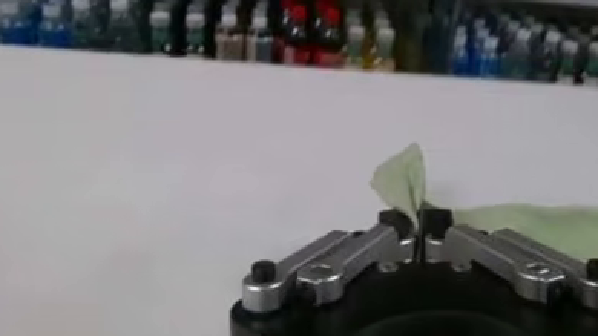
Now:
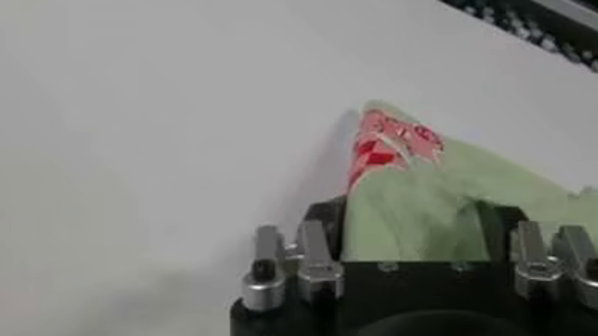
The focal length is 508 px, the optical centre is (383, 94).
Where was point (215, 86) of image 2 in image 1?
out of view
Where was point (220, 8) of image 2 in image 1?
[155, 240]
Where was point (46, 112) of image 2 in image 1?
out of view
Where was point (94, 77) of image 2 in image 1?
out of view
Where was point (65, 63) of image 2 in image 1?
out of view
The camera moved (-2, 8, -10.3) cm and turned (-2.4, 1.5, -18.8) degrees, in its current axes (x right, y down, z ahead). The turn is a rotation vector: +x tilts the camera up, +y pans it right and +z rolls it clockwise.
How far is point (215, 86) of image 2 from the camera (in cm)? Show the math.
In image 1: out of view, so can't triangulate
Depth ≈ 28.2 cm
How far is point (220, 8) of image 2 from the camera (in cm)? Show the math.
In image 1: (155, 240)
Lens distortion: small
With the camera's turn undone = (155, 240) rotated by (2.4, -1.5, 18.8) degrees = (109, 136)
Parallax in y = 136 - 8 = 128 px
Pixels from centre = 136 - 94 = 42 px
Depth = (focal length * move down - pixels from centre * move ahead) / parallax = (508 * 8 - 42 * (-10.3)) / 128 = (4064 - (-432.6)) / 128 = 4496.6 / 128 = 35.1 cm
